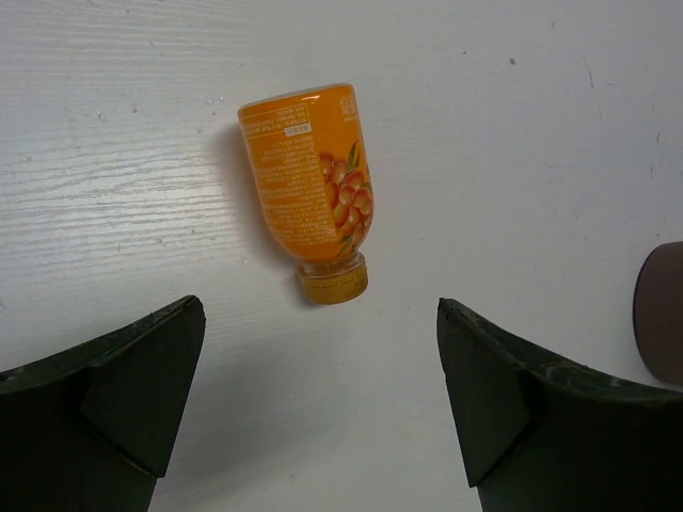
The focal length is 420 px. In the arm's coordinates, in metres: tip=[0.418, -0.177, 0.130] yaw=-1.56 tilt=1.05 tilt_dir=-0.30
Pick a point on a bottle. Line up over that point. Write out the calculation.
Bottle: pixel (302, 136)
Where the gripper would land: (235, 302)
Error right in the image: about 0.012 m
Error up in the image: about 0.080 m
Image right, in the arm's axes = (cos(yaw), sin(yaw)) = (cos(-1.56), sin(-1.56)) = (0.011, -1.000)
Image up, in the arm's axes = (-sin(yaw), cos(yaw)) = (1.000, 0.011)
Move = error right * image right + error up * image up = 0.012 * (0.011, -1.000) + 0.080 * (1.000, 0.011) = (0.080, -0.011) m
Target = tip + move = (0.418, -0.177) + (0.080, -0.011) = (0.498, -0.188) m
Distance to move = sqrt(0.080^2 + (-0.011)^2) = 0.081 m
Lined up to begin with (within 0.02 m)? 0.081 >= 0.02, so no
